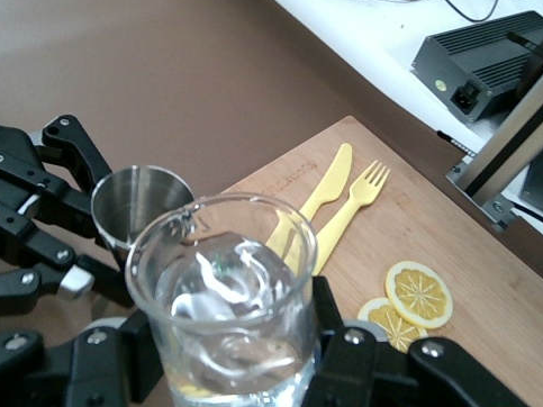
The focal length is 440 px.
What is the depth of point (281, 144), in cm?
46.9
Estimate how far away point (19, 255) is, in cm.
21.3
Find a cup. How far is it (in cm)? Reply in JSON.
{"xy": [226, 301], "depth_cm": 13.8}
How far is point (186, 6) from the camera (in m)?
0.603
